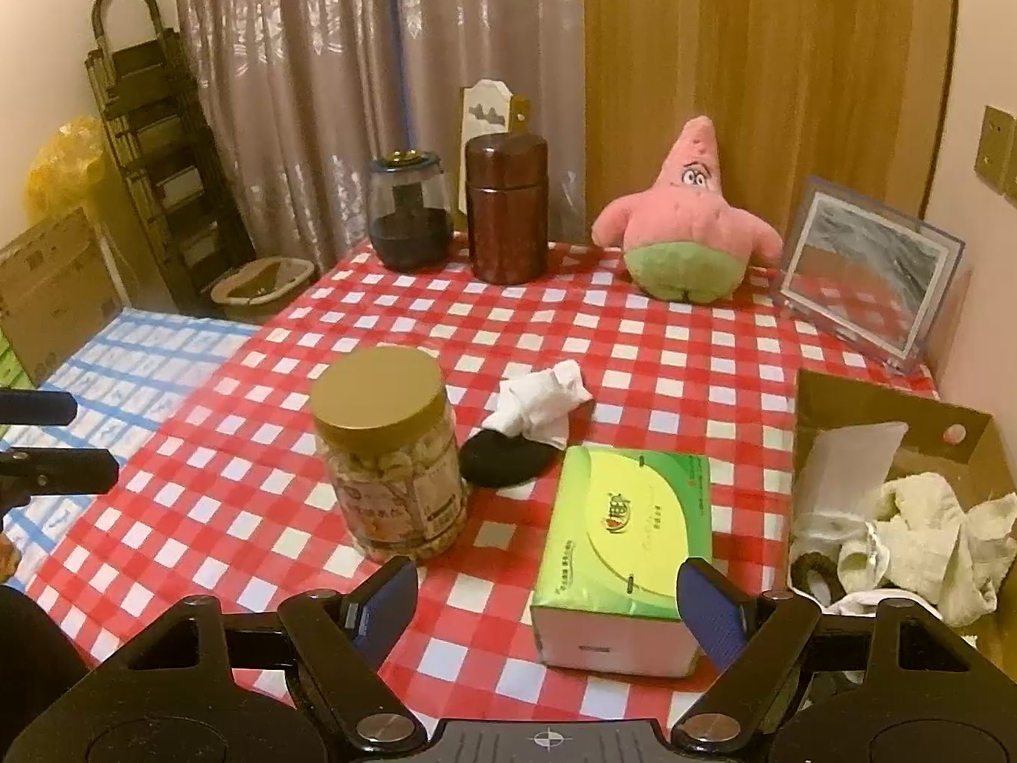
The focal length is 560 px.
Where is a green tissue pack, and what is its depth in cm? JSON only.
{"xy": [628, 530], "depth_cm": 31.5}
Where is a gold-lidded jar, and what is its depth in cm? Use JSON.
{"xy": [390, 455], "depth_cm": 33.9}
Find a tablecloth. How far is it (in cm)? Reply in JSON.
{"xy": [624, 336], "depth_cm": 63.0}
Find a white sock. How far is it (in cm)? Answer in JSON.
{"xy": [542, 407], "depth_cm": 46.7}
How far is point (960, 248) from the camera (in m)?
0.463
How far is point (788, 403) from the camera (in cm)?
53.0
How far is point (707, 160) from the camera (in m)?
0.646
